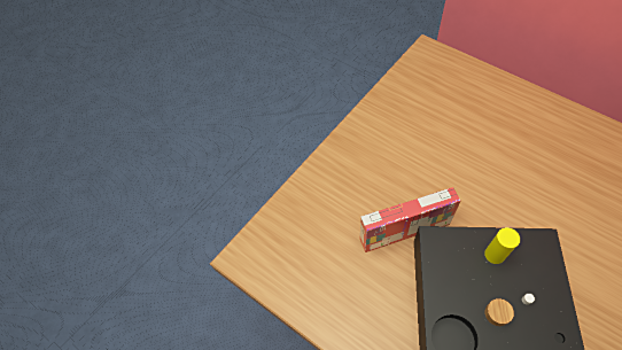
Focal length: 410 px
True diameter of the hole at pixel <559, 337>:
1.2 cm
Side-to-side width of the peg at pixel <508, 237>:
2.5 cm
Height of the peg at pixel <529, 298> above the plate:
1.0 cm
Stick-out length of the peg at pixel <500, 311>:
1.2 cm
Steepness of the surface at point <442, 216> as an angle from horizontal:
90°
